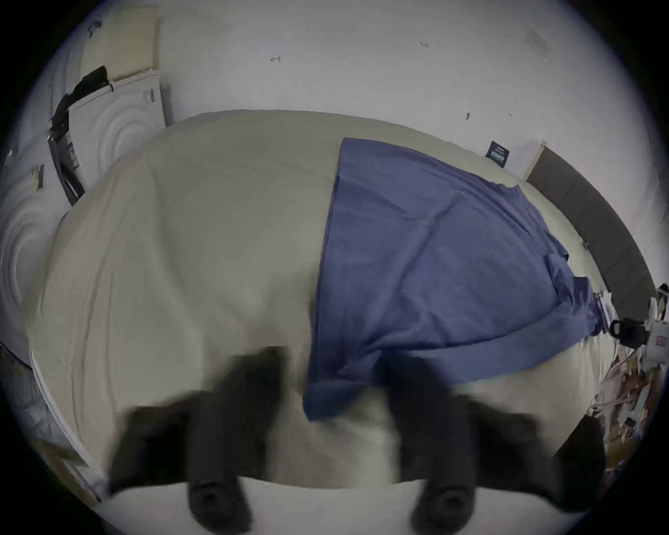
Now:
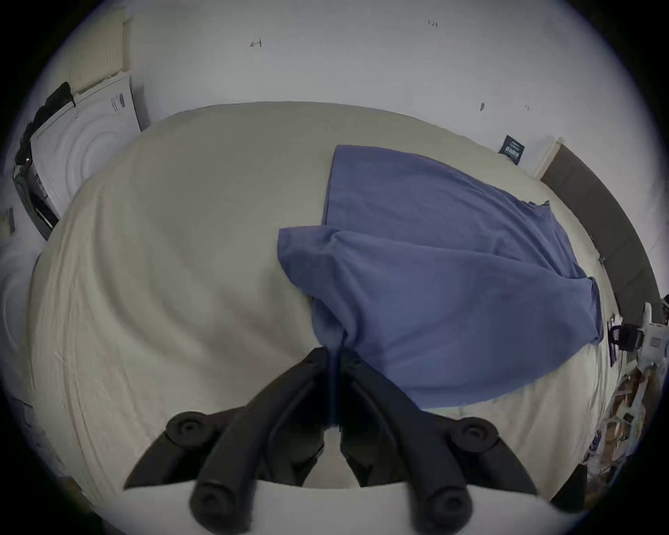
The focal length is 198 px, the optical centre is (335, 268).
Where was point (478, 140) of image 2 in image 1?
[465, 146]
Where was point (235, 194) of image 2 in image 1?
[281, 156]
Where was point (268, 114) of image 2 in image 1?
[287, 118]
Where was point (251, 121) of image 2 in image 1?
[275, 121]
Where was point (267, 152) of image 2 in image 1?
[297, 138]
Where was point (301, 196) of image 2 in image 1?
[328, 159]
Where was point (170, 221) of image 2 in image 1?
[231, 166]
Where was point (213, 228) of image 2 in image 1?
[270, 168]
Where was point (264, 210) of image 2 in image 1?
[305, 163]
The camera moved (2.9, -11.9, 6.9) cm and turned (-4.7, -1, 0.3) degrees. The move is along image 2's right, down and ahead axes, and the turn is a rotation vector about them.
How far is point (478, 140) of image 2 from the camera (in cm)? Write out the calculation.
In image 1: (465, 146)
Lens distortion: too large to triangulate
Depth by eye ≈ 66.3 cm
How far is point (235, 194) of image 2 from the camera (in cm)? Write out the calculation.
In image 1: (281, 156)
Lens distortion: too large to triangulate
Depth by eye ≈ 19.2 cm
